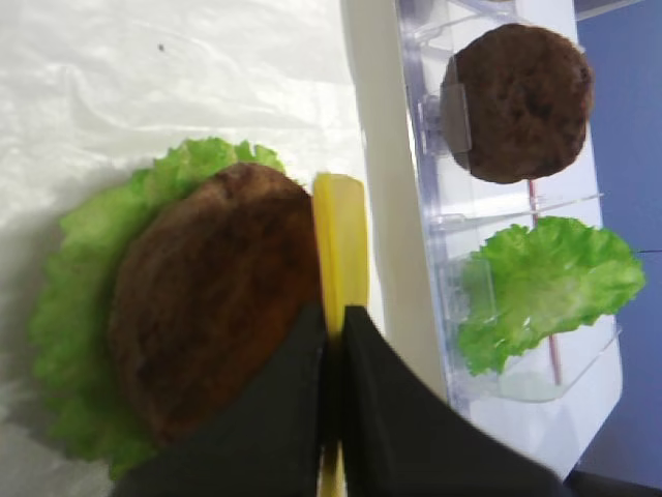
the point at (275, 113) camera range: 8.7 in
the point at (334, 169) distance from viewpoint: 9.7 in
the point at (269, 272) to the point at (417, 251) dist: 4.7 in
